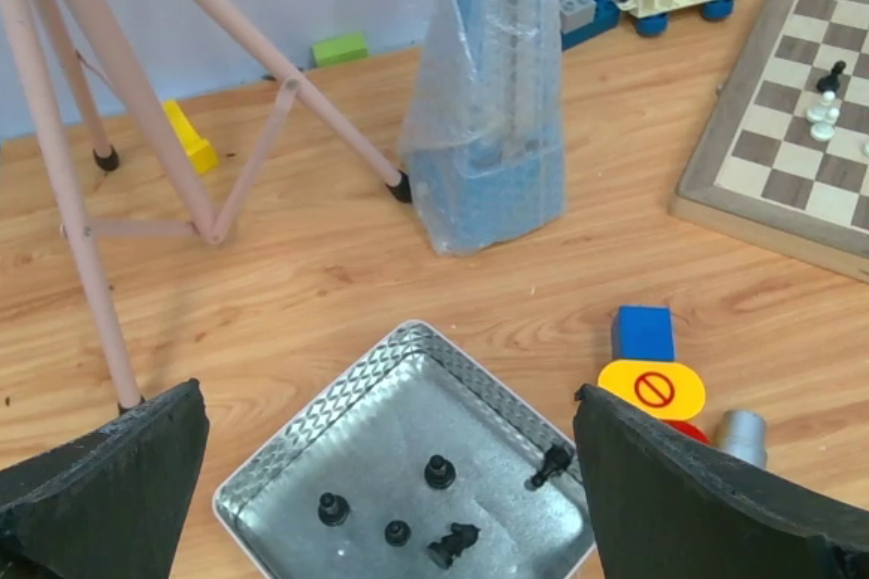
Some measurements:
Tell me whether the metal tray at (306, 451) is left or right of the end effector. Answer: Left
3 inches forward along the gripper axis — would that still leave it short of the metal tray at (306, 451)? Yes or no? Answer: Yes
